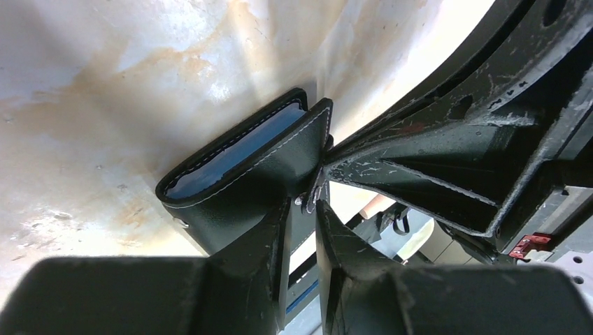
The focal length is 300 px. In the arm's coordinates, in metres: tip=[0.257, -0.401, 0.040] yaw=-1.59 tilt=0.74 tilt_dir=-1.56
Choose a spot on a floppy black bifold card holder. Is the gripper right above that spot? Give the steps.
Floppy black bifold card holder: pixel (221, 202)
Going straight down, the gripper lands at: (295, 200)
Gap right in the picture ≈ -0.036 m
Gap up in the picture ≈ 0.032 m
Picture right, in the arm's axes = (cos(yaw), sin(yaw)) = (cos(-1.59), sin(-1.59)) = (-0.019, -1.000)
Picture up, in the arm's axes = (-sin(yaw), cos(yaw)) = (1.000, -0.019)
Move = gap right × picture right + gap up × picture up = -0.036 × (-0.019, -1.000) + 0.032 × (1.000, -0.019) = (0.033, 0.035) m
New position = tip + move = (0.257, -0.401) + (0.033, 0.035) = (0.290, -0.366) m
Distance to move = √(0.033² + 0.035²) = 0.048 m
Lined up (within 0.02 m)? 0.048 ≥ 0.02, so no
